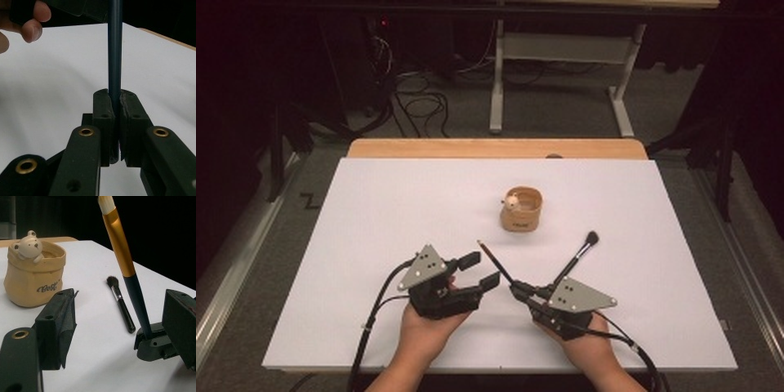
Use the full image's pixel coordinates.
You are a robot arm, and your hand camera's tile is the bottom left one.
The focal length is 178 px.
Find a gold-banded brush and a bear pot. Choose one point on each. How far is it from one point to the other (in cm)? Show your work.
Gold-banded brush: pixel (121, 257), depth ≈ 8.7 cm
Bear pot: pixel (34, 273), depth ≈ 22.9 cm
Offset in the image plane ≈ 9.7 cm
Depth offset = 22.9 - 8.7 = 14.2 cm
Straight-line distance = sqrt(offset in the image plane^2 + depth offset^2) = sqrt(9.7^2 + 14.2^2) = 17.2 cm
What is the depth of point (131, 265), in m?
0.09
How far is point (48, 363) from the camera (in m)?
0.08
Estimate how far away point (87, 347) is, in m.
0.22
